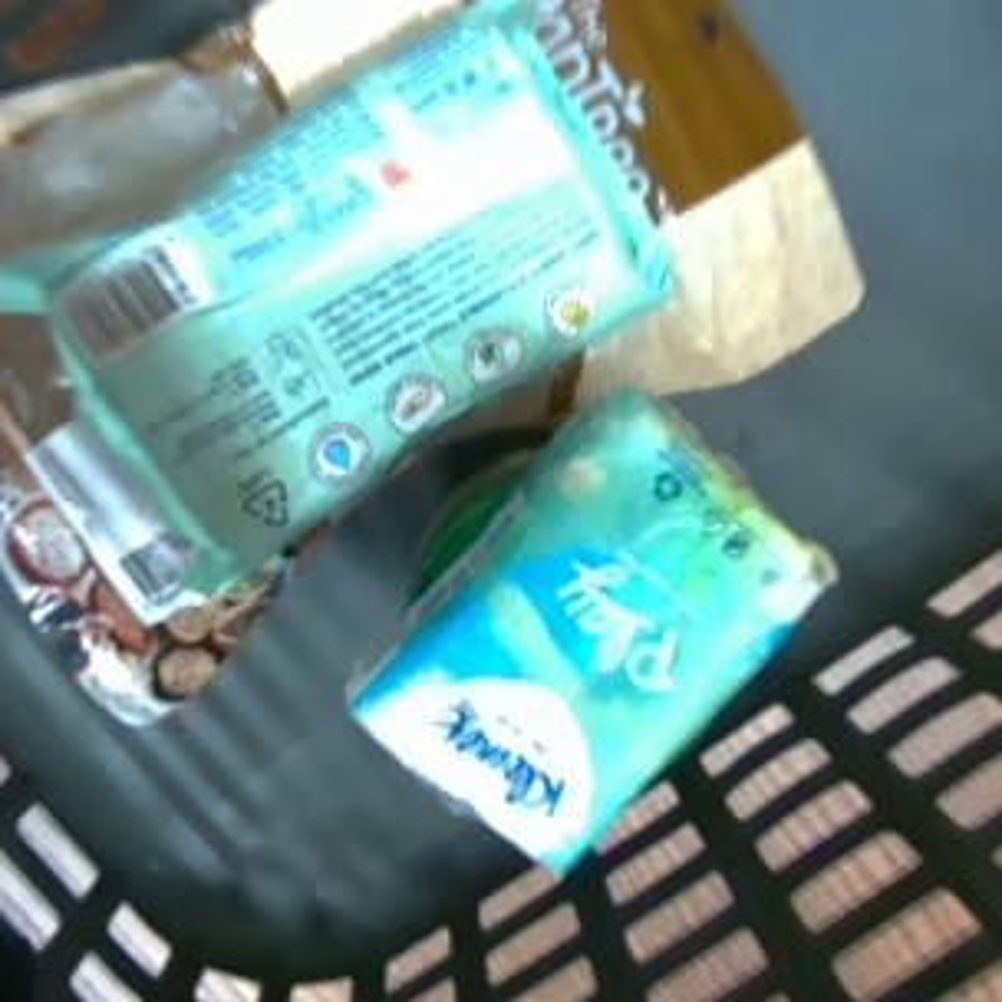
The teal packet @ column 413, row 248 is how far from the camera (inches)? ~8.6 inches.
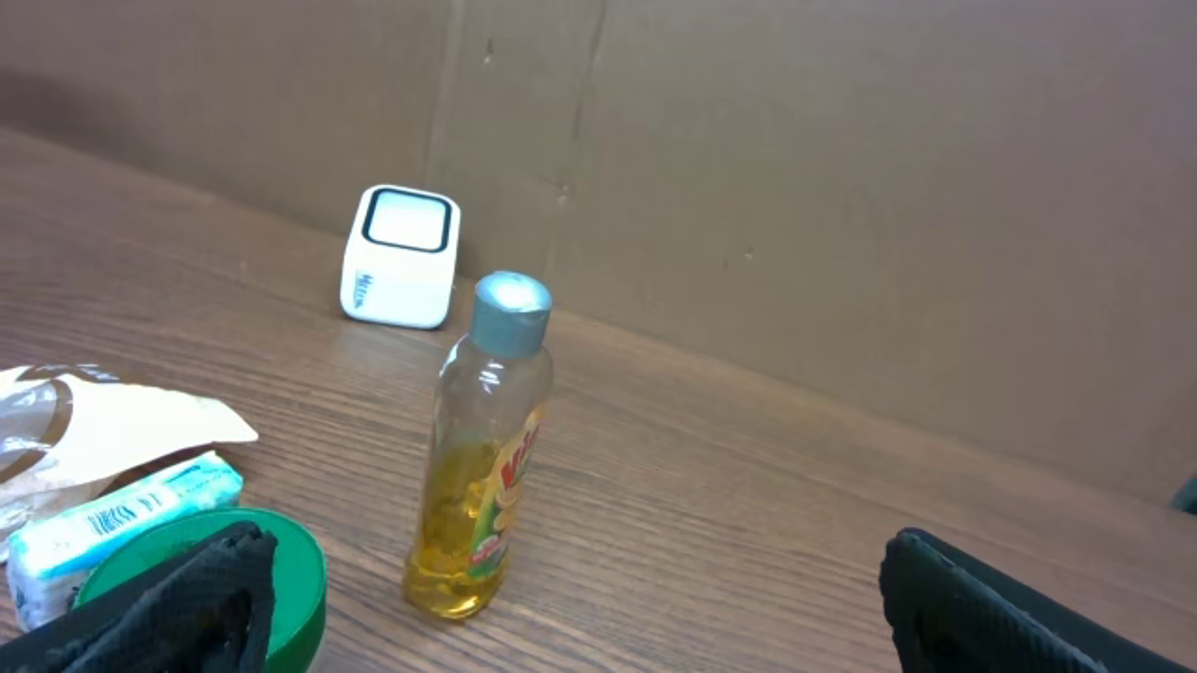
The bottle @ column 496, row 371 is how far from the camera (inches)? ~9.4 inches.
